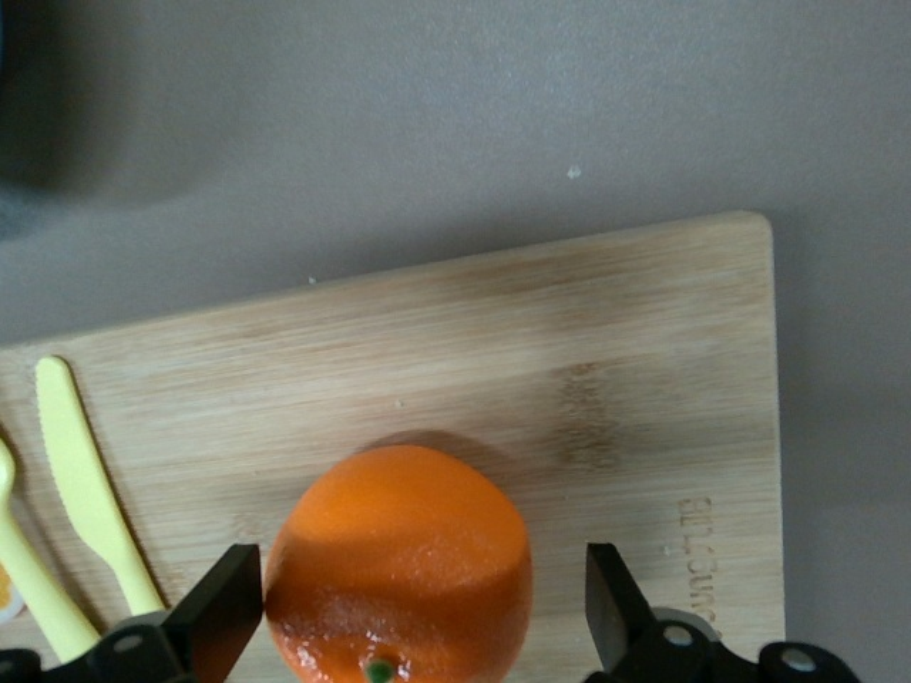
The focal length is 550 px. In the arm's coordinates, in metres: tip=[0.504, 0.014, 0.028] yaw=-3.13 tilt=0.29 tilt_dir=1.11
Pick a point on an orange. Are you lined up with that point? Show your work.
Orange: at (402, 562)
Going straight down, the gripper lands at: (425, 556)
Error right in the picture: about 0.000 m
Error up in the picture: about 0.020 m
Picture right, in the arm's axes = (cos(yaw), sin(yaw)) = (cos(-3.13), sin(-3.13)) = (-1.000, -0.012)
Picture up, in the arm's axes = (-sin(yaw), cos(yaw)) = (0.012, -1.000)
Move = error right * picture right + error up * picture up = 0.000 * (-1.000, -0.012) + 0.020 * (0.012, -1.000) = (0.000, -0.020) m
Goal = tip + move = (0.504, 0.014) + (0.000, -0.020) = (0.504, -0.006) m
Distance to move = sqrt(0.000^2 + (-0.020)^2) = 0.02000 m
Lined up (within 0.02 m)? 0.02000 >= 0.02, so no
